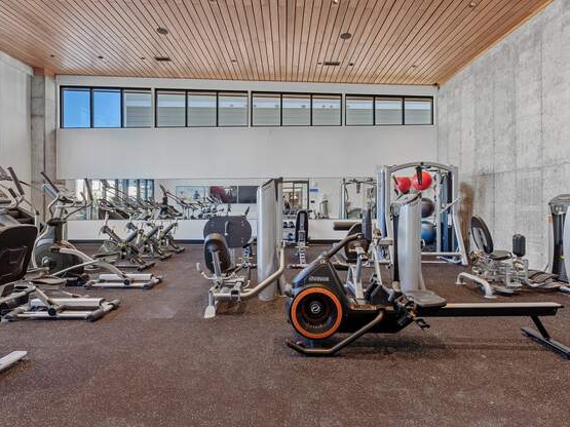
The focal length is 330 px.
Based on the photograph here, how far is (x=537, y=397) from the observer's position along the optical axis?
206 cm

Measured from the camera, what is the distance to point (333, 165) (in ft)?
30.8

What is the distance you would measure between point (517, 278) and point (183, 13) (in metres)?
6.66

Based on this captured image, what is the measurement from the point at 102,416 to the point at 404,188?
7211 mm

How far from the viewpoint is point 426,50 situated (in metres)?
7.08

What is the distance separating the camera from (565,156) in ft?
16.6

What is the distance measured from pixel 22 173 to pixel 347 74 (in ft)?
28.5

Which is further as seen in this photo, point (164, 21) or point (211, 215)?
point (211, 215)

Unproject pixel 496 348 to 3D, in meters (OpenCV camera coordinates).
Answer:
(1.74, 1.11, 2.75)

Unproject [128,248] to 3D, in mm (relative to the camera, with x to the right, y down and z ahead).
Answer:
(-2890, 654, 6064)

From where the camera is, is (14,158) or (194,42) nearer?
(194,42)

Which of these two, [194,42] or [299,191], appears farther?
[299,191]

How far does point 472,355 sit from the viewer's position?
263 cm

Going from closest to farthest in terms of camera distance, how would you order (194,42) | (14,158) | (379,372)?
(379,372) → (194,42) → (14,158)

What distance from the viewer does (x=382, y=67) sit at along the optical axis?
26.3ft

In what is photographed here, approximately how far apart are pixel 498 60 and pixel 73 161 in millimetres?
10577

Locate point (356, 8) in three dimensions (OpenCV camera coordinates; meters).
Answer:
(1.18, -3.38, 5.46)

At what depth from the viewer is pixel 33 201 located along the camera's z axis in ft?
28.7

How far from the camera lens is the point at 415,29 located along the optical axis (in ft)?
20.2

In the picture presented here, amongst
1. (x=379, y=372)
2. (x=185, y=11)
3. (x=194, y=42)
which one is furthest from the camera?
(x=194, y=42)

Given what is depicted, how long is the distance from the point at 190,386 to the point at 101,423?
53cm

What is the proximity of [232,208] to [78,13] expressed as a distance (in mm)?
5423

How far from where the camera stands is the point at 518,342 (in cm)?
286
